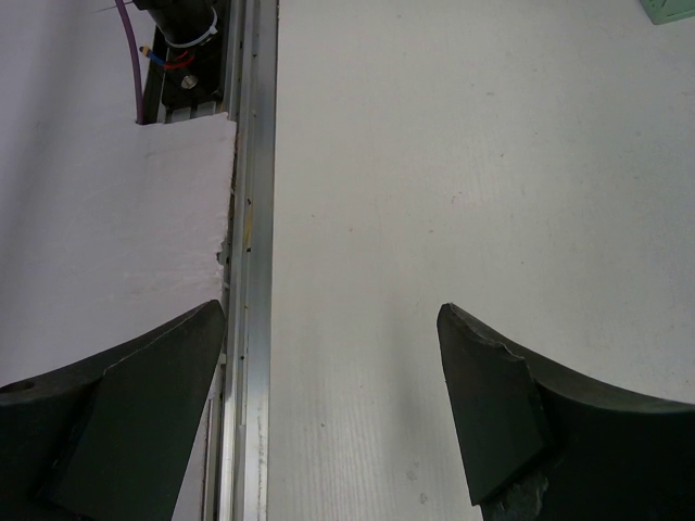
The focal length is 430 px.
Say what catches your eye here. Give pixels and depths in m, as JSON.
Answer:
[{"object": "metal rail", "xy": [250, 217], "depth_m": 0.394}]

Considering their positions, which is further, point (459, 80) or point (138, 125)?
point (138, 125)

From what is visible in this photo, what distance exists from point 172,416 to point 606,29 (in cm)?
45.8

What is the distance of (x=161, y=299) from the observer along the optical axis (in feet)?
1.21

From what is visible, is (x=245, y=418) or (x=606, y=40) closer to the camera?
(x=245, y=418)

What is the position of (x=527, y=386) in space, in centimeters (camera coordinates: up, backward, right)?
(-2.3, -8.0, 3.4)

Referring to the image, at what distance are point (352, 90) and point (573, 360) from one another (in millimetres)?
306

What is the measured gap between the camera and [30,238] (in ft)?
1.44

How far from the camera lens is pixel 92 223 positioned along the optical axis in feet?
1.39

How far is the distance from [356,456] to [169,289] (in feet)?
0.69

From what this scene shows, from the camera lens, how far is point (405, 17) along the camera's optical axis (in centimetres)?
43.6

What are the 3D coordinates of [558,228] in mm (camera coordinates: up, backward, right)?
(29, -316, 158)

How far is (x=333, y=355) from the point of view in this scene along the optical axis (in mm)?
318

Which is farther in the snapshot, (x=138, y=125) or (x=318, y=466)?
(x=138, y=125)

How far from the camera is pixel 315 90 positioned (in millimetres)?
424

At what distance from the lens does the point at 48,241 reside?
430mm

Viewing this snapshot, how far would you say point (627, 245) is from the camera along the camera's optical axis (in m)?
0.30

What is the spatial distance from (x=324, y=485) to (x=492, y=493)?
0.711 ft
